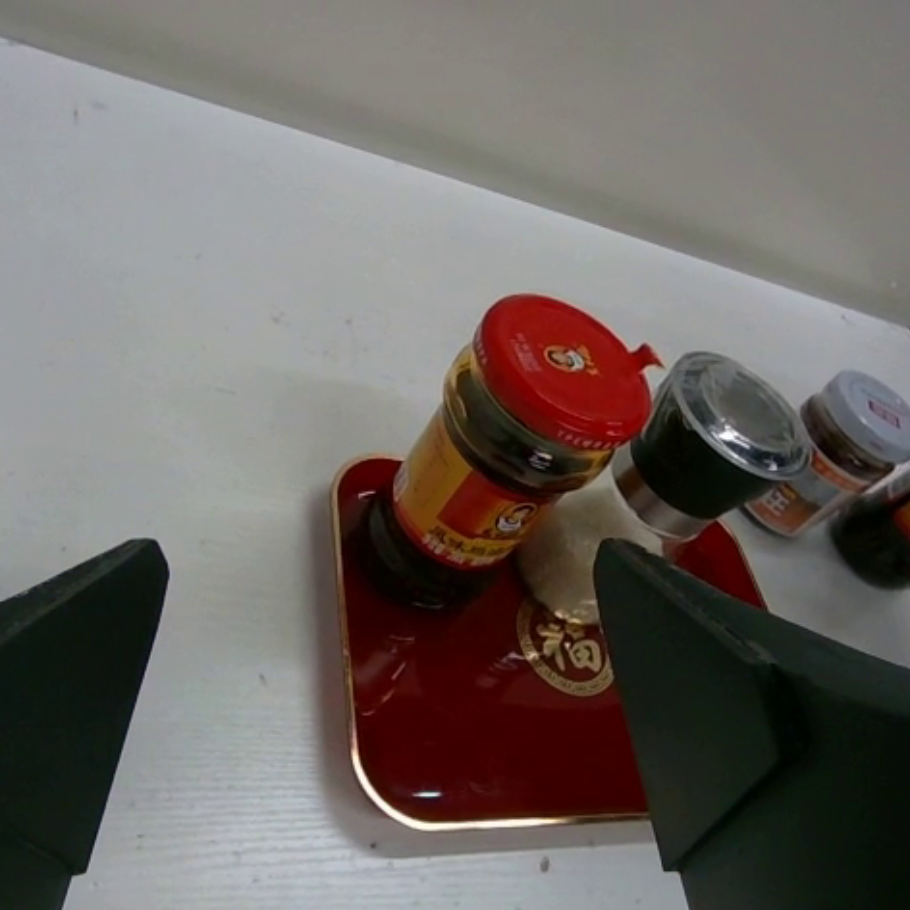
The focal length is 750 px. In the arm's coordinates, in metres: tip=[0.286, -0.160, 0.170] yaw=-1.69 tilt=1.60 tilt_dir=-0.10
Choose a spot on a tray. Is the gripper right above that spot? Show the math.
Tray: pixel (442, 743)
Going straight down, the gripper lands at: (209, 801)
Error right in the picture: about 0.088 m
Error up in the picture: about 0.033 m
Picture right, in the arm's axes = (cos(yaw), sin(yaw)) = (cos(-1.69), sin(-1.69)) = (-0.119, -0.993)
Picture up, in the arm's axes = (-sin(yaw), cos(yaw)) = (0.993, -0.119)
Move = error right * picture right + error up * picture up = 0.088 * (-0.119, -0.993) + 0.033 * (0.993, -0.119) = (0.022, -0.091) m
New position = tip + move = (0.286, -0.160) + (0.022, -0.091) = (0.308, -0.251) m
Length of the move = sqrt(0.022^2 + (-0.091)^2) = 0.094 m
Lined up (within 0.02 m)? 0.094 >= 0.02, so no
